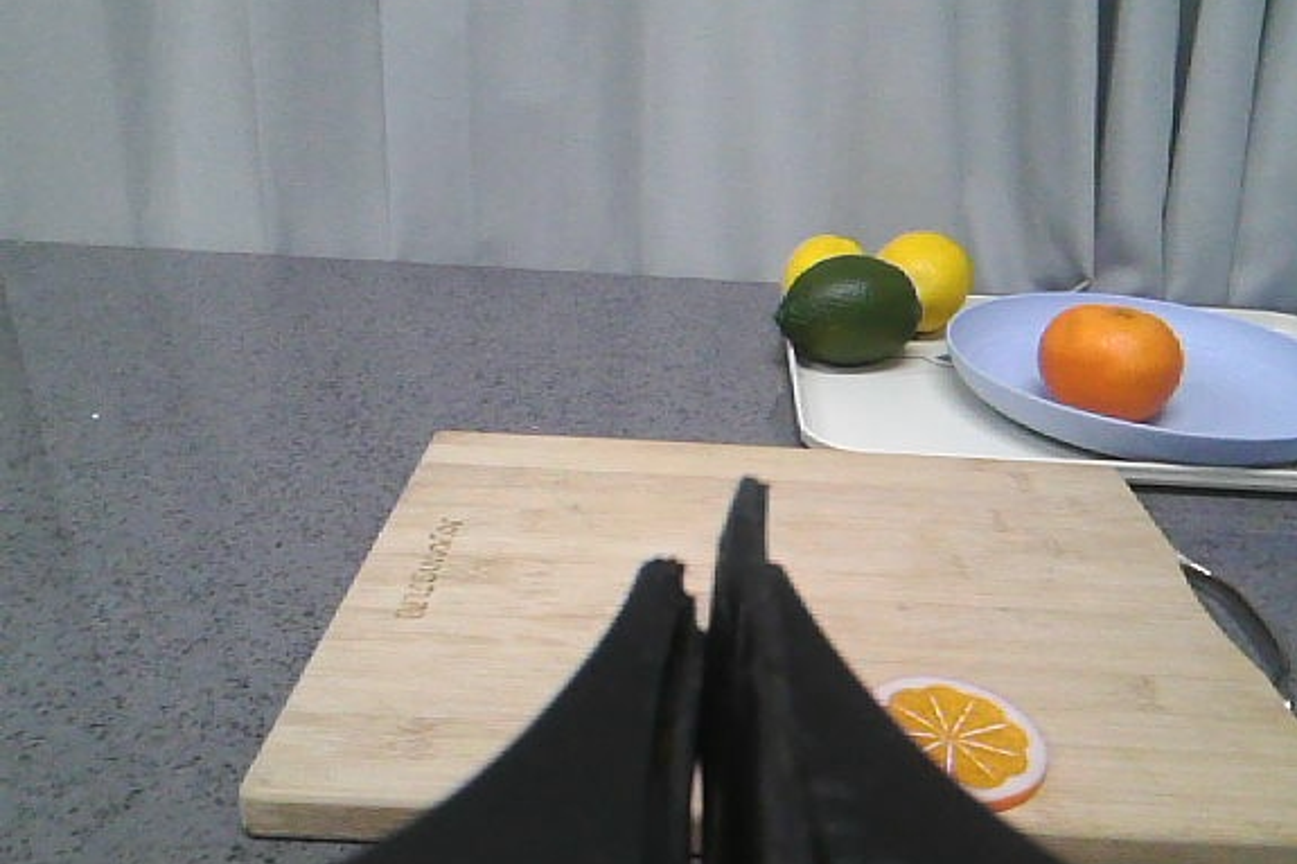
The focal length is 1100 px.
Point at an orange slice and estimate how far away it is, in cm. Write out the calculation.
Position in the image: (971, 732)
Endpoints: (918, 678), (1033, 792)
Apparent size = √((1033 − 918)² + (792 − 678)²) = 162 px
Actual size ≈ 5.4 cm
Distance from the camera = focal length × actual size / apparent size = 1100 × 5.4 / 162 = 36.7 cm
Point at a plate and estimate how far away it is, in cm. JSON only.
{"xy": [1259, 400], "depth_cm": 65.4}
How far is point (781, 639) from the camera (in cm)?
9.8
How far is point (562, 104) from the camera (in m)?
0.795
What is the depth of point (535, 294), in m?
0.793
